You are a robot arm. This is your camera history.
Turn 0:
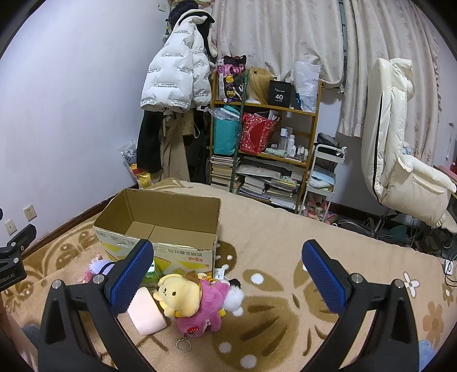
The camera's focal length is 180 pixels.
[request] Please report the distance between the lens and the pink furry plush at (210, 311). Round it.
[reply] approx. 22 cm
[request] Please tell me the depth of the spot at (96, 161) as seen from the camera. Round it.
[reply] approx. 97 cm
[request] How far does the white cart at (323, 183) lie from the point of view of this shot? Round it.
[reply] approx. 98 cm
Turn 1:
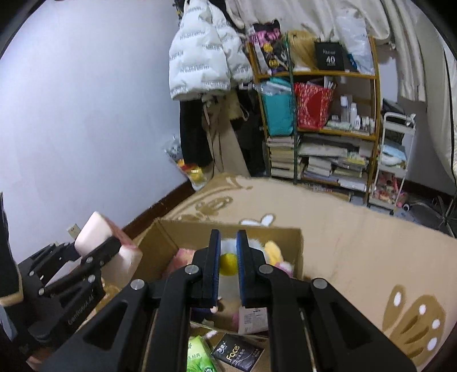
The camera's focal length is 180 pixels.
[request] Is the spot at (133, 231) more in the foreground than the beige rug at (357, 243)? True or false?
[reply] false
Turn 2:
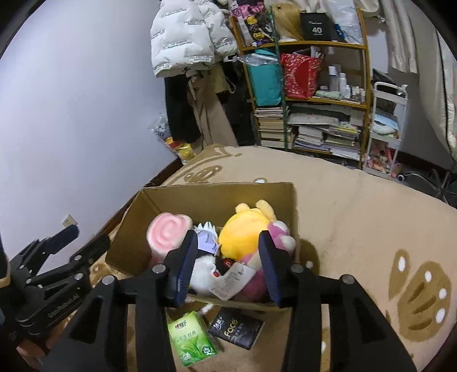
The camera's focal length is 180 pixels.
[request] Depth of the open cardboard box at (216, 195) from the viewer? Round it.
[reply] approx. 25 cm
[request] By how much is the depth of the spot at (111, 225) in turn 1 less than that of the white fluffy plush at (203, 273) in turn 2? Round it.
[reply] 4 cm
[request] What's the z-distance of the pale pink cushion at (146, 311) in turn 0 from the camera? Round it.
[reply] approx. 20 cm
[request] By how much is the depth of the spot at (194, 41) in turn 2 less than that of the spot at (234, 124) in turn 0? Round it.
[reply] 48 cm
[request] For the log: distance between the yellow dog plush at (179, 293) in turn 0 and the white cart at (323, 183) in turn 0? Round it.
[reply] approx. 103 cm
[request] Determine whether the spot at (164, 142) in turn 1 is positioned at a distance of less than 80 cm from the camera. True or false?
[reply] false
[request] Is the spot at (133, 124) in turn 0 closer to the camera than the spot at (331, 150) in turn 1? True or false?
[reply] false
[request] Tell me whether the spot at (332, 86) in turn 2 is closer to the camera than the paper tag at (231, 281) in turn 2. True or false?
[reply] false
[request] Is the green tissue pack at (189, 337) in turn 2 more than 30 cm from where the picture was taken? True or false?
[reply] false
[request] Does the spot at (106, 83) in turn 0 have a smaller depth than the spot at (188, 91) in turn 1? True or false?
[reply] false
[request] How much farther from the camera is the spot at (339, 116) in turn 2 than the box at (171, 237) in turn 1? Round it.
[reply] 47 cm
